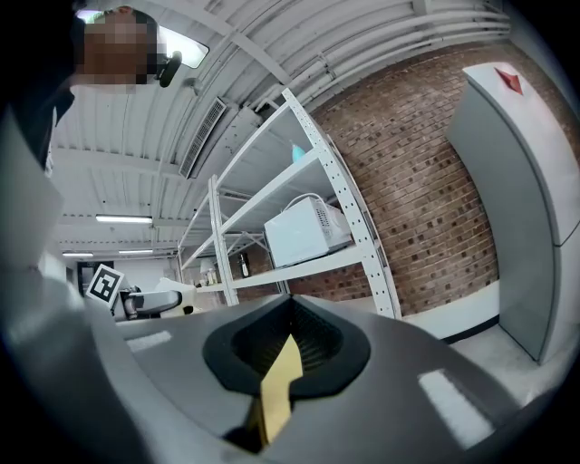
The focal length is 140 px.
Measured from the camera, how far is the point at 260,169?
107.1cm

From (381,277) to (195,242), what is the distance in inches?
107.02

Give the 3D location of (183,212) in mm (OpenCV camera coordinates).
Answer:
(-2738, -396, 2844)

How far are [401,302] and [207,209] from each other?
6.458 feet

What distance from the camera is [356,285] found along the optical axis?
0.99 meters

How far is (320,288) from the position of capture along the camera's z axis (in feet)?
3.84

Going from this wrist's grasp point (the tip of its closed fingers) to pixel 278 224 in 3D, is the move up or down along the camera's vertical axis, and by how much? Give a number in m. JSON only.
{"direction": "up", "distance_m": 0.073}

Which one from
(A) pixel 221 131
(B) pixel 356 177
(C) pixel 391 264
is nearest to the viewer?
(C) pixel 391 264

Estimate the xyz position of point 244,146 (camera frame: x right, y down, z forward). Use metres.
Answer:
(-0.331, -0.548, 0.803)

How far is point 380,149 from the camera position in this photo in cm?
88.8

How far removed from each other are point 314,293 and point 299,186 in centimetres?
97.7

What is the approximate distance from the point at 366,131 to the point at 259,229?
129.8 centimetres

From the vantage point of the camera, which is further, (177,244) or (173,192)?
(177,244)

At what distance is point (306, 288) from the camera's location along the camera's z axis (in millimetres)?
1253

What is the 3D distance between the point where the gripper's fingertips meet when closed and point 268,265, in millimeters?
1540

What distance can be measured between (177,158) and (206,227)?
3.766 ft

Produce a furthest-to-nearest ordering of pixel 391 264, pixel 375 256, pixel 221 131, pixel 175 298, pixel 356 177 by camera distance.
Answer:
pixel 221 131 > pixel 356 177 > pixel 391 264 > pixel 375 256 > pixel 175 298

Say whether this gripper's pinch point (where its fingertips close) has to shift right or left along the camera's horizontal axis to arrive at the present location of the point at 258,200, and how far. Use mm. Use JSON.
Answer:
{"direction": "left", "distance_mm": 177}

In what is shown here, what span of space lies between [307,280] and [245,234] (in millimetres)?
730

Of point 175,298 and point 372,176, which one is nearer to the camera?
point 175,298

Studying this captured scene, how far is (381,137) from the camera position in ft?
2.86

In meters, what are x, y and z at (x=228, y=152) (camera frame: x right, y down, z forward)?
(-0.819, -0.955, 1.498)

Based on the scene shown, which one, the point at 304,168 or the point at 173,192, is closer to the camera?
the point at 304,168

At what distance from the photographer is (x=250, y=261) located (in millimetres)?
1764

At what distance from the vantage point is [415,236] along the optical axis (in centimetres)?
76.0

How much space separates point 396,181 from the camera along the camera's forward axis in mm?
834

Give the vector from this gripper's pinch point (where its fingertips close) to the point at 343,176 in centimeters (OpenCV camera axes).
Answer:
(17.6, -23.2, 33.1)
